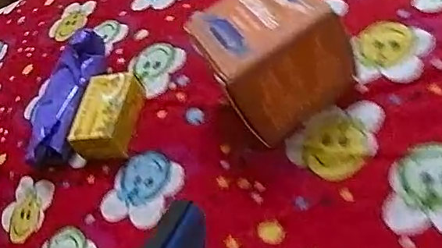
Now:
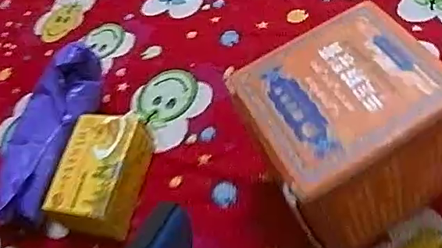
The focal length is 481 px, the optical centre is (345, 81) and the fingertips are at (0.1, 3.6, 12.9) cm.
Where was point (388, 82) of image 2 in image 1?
[281, 10]
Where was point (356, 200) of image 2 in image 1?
[267, 86]
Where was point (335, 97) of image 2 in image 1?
[248, 23]
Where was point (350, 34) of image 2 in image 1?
out of view
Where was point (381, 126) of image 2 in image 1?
[275, 34]
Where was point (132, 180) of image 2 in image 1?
[130, 115]
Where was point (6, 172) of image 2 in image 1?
[37, 126]
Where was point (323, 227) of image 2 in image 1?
[248, 107]
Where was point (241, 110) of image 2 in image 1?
[195, 43]
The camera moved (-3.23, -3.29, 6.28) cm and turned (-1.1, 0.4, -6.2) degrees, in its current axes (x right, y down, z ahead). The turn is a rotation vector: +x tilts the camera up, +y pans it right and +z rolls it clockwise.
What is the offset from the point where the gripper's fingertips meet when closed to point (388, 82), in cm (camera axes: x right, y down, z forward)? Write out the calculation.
In image 1: (281, 10)
Lens distortion: small
With the camera's turn undone = (281, 10) rotated by (1.1, -0.4, 6.2) degrees = (286, -6)
Shift in x = 286 - 388 = -102 px
Pixels from centre = 286 - 345 = -59 px
Depth = (focal length * move right - pixels from centre * move ahead) / shift = (481 * (-3.23) - (-59) * 6.28) / (-102) = (-1553.63 - (-370.52)) / (-102) = -1183.11 / (-102) = 11.6 cm
Right of the camera = (x - centre x) * depth / focal length = (388 - 345) * 11.6 / 481 = 1.0 cm
Down from the camera = (y - centre y) * depth / focal length = (82 - 81) * 11.6 / 481 = 0.0 cm
From the fingertips = (right, down, depth) - fingertips = (1.0, 0.0, 11.6) - (0.1, 3.6, 12.9) = (0.9, -3.6, -1.3) cm
Between the fingers? no
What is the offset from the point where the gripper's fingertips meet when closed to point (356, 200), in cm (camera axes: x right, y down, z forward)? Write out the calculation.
In image 1: (267, 86)
Lens distortion: small
With the camera's turn undone = (267, 86) rotated by (1.1, -0.4, 6.2) degrees = (264, 68)
Shift in y = 68 - 200 = -132 px
Pixels from centre = 68 - 81 = -13 px
Depth = (focal length * move down - pixels from centre * move ahead) / shift = (481 * (-3.29) - (-13) * 6.28) / (-132) = (-1582.49 - (-81.64)) / (-132) = -1500.85 / (-132) = 11.4 cm
Right of the camera = (x - centre x) * depth / focal length = (356 - 345) * 11.4 / 481 = 0.3 cm
Down from the camera = (y - centre y) * depth / focal length = (200 - 81) * 11.4 / 481 = 2.8 cm
From the fingertips = (right, down, depth) - fingertips = (0.3, 2.8, 11.4) - (0.1, 3.6, 12.9) = (0.2, -0.8, -1.5) cm
Between the fingers? maybe
